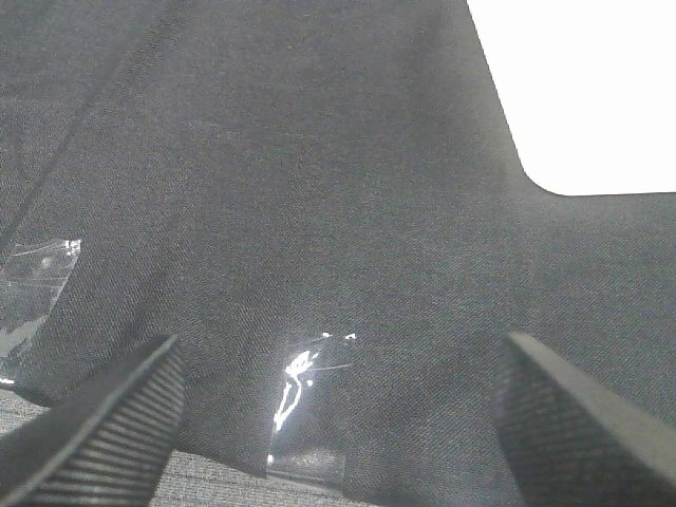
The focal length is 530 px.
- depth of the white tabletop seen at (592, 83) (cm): 49
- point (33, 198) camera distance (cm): 40
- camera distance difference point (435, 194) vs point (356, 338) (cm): 7
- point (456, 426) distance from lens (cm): 32
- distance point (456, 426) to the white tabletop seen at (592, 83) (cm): 34
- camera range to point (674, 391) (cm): 33
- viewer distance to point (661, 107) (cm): 47
